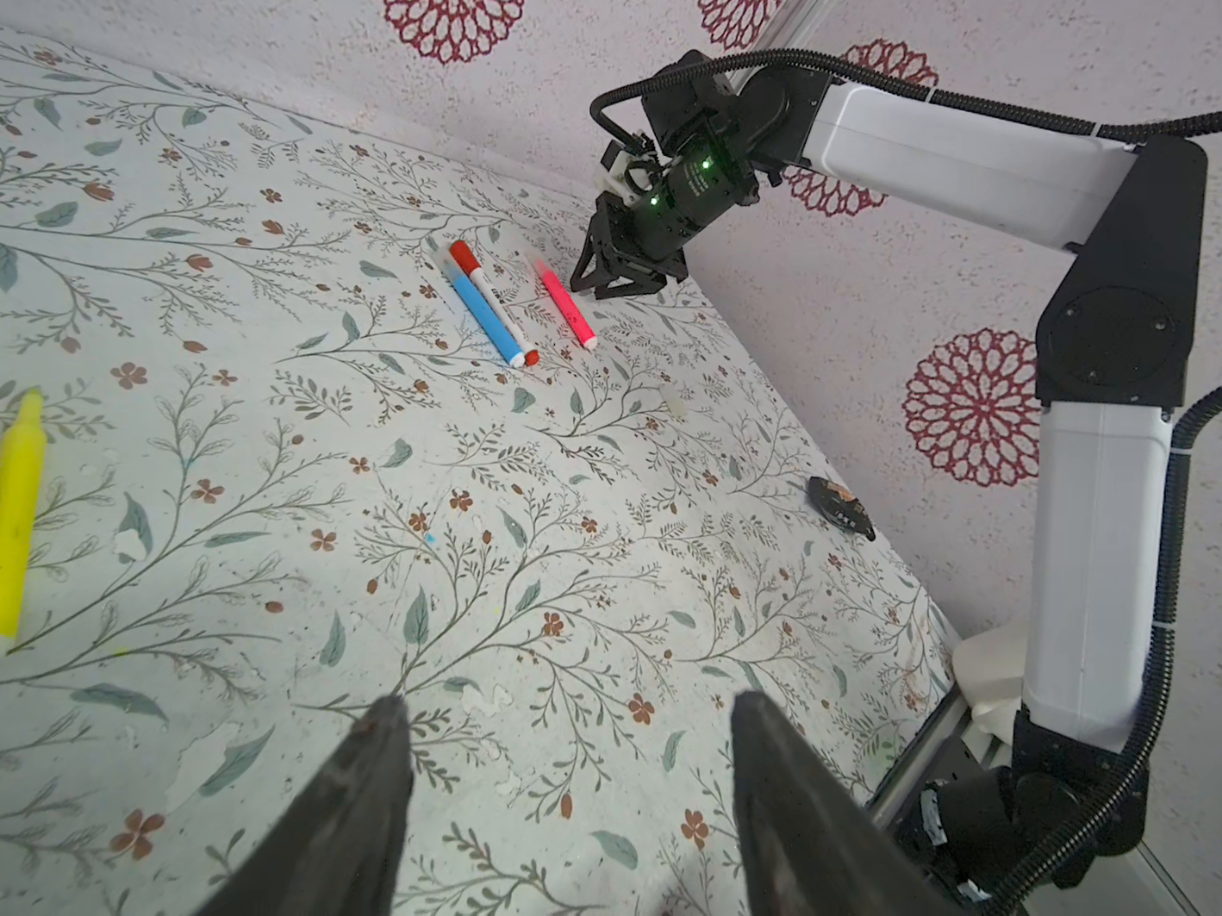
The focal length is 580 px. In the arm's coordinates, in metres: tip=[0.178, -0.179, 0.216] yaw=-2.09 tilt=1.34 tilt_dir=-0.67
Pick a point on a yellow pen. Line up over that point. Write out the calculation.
Yellow pen: at (3, 526)
Spot straight below the gripper: below the picture
Gap right in the picture ~ -0.145 m
Gap up in the picture ~ 0.108 m
Picture right, in the arm's axes = (cos(yaw), sin(yaw)) = (cos(-2.09), sin(-2.09)) = (-0.496, -0.868)
Picture up, in the arm's axes = (-sin(yaw), cos(yaw)) = (0.868, -0.496)
Move = gap right * picture right + gap up * picture up = -0.145 * (-0.496, -0.868) + 0.108 * (0.868, -0.496) = (0.166, 0.072) m
Target = tip + move = (0.178, -0.179) + (0.166, 0.072) = (0.344, -0.107) m
Length of the move = sqrt(0.166**2 + 0.072**2) = 0.181 m
Lined up already (within 0.02 m)? 0.181 >= 0.02, so no
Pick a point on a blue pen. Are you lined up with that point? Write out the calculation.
Blue pen: at (486, 320)
Spot straight below the gripper: below the picture
Gap right in the picture ~ 0.044 m
Gap up in the picture ~ 0.390 m
Picture right, in the arm's axes = (cos(yaw), sin(yaw)) = (cos(-2.09), sin(-2.09)) = (-0.496, -0.868)
Picture up, in the arm's axes = (-sin(yaw), cos(yaw)) = (0.868, -0.496)
Move = gap right * picture right + gap up * picture up = 0.044 * (-0.496, -0.868) + 0.390 * (0.868, -0.496) = (0.317, -0.232) m
Target = tip + move = (0.178, -0.179) + (0.317, -0.232) = (0.495, -0.411) m
Length of the move = sqrt(0.317**2 + (-0.232)**2) = 0.393 m
Lined up (within 0.02 m)? 0.393 >= 0.02, so no
